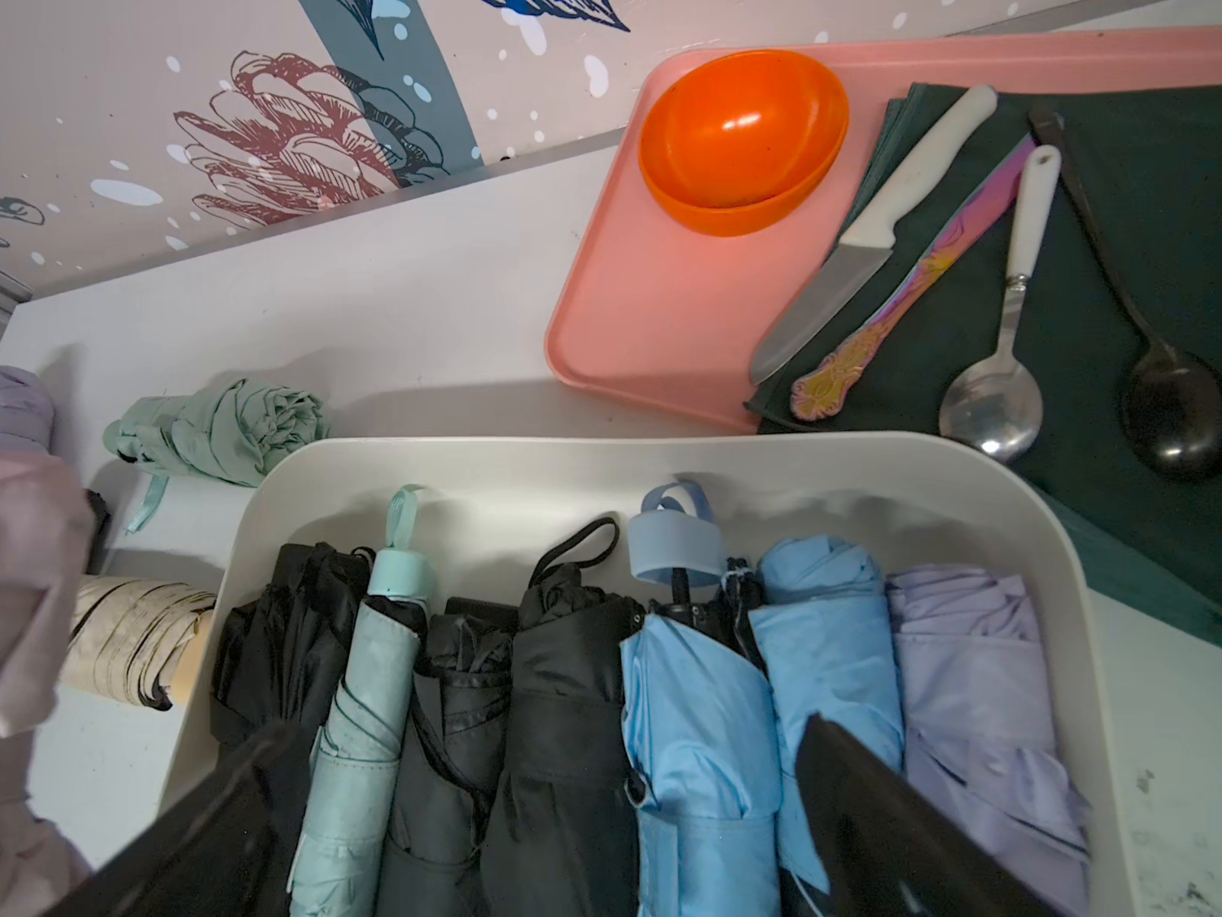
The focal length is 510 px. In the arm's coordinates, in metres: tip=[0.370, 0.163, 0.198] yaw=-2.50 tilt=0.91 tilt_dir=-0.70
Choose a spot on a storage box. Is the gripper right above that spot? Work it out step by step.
Storage box: at (605, 461)
Where the gripper would land: (641, 719)
Offset right in the image ~ -0.010 m
Offset up in the image ~ 0.106 m
Image right, in the arm's axes = (cos(yaw), sin(yaw)) = (cos(-2.50), sin(-2.50)) = (-0.801, -0.598)
Image up, in the arm's axes = (-sin(yaw), cos(yaw)) = (0.598, -0.801)
Move = offset right * image right + offset up * image up = -0.010 * (-0.801, -0.598) + 0.106 * (0.598, -0.801) = (0.071, -0.079) m
Target = tip + move = (0.370, 0.163) + (0.071, -0.079) = (0.441, 0.084) m
Length of the move = sqrt(0.071**2 + (-0.079)**2) = 0.106 m
Lined up (within 0.02 m)? 0.106 >= 0.02, so no
